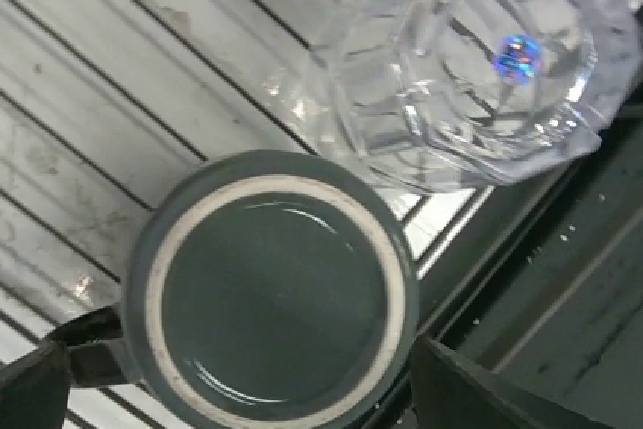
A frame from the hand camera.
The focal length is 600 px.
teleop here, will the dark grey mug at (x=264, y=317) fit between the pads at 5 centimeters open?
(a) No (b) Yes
a
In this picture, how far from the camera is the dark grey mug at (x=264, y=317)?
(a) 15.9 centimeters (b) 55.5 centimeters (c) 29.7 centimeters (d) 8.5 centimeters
a
